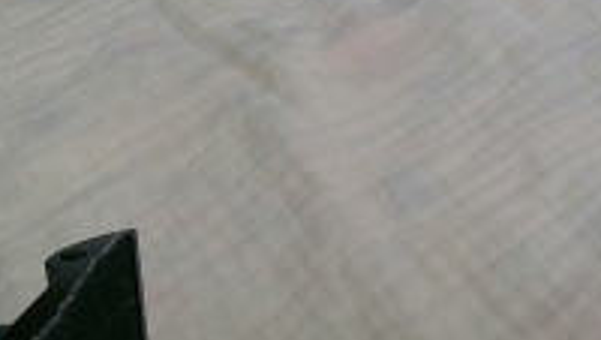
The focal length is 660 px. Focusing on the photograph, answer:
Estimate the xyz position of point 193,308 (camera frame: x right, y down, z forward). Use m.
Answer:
(-0.027, 0.035, 0.161)

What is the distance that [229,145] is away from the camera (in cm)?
20.2

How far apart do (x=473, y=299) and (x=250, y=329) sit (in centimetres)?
5.5

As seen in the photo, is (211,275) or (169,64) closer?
(211,275)

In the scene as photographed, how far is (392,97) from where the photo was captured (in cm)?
21.1

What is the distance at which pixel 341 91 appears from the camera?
0.705ft

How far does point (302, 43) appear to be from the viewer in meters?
0.23

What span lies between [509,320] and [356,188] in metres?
0.06

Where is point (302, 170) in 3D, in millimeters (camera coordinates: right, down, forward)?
(1, 0, 192)

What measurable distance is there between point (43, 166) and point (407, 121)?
4.41 inches

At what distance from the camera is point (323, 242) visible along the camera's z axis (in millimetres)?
173

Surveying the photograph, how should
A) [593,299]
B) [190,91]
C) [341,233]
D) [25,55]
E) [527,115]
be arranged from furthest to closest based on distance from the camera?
1. [25,55]
2. [190,91]
3. [527,115]
4. [341,233]
5. [593,299]

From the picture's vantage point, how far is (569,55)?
220 mm

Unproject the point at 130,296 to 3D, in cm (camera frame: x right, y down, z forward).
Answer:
(-2.6, 1.9, 9.9)

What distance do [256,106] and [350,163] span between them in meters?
0.04

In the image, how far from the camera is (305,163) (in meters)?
0.19

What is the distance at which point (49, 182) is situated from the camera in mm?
197

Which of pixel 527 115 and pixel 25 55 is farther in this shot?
pixel 25 55

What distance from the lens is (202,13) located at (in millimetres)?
253

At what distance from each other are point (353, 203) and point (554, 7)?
0.12 m

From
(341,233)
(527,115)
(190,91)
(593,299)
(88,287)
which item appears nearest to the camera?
(88,287)

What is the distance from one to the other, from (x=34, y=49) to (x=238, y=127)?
92 mm

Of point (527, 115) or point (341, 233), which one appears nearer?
point (341, 233)
